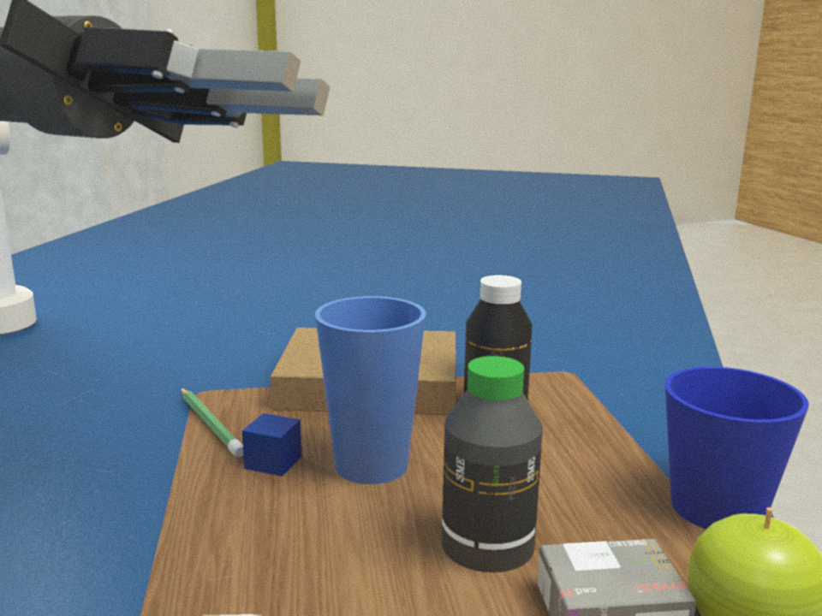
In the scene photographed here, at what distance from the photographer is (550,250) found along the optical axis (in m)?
1.143

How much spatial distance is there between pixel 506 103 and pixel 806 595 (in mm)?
3855

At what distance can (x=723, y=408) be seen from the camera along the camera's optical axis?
522 mm

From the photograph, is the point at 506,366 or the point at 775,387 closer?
the point at 506,366

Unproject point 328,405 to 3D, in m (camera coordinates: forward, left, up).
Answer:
(0.528, 0.054, -0.064)

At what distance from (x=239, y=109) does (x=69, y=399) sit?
0.369 metres

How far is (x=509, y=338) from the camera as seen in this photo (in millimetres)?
589

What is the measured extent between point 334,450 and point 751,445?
0.259 meters

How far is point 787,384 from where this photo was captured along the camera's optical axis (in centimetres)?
49.5

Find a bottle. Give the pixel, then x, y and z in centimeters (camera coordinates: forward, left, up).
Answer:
(491, 470), at (42.4, -4.3, -8.6)

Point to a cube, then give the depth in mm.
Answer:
(271,444), 535 mm

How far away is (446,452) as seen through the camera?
17.43 inches

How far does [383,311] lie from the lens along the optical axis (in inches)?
21.77

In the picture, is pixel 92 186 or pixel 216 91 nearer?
pixel 216 91

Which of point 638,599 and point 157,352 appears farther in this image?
point 157,352

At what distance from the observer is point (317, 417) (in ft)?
2.055

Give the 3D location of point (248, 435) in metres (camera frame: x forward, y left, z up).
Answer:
(0.540, 0.109, -0.086)

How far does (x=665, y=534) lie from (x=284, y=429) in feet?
0.822

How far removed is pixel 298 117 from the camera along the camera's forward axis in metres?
3.682
